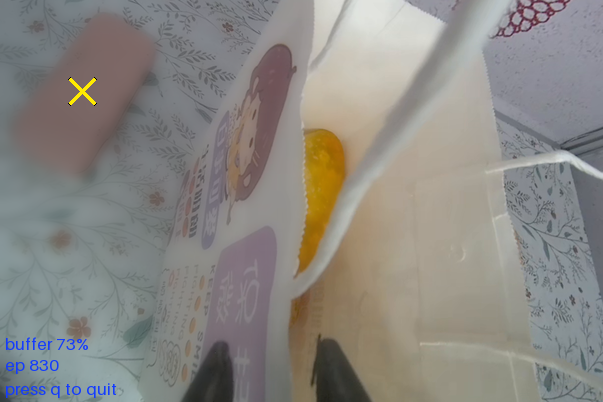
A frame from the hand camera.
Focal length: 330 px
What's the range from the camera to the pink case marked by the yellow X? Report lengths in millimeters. 323
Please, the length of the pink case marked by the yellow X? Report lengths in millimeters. 162
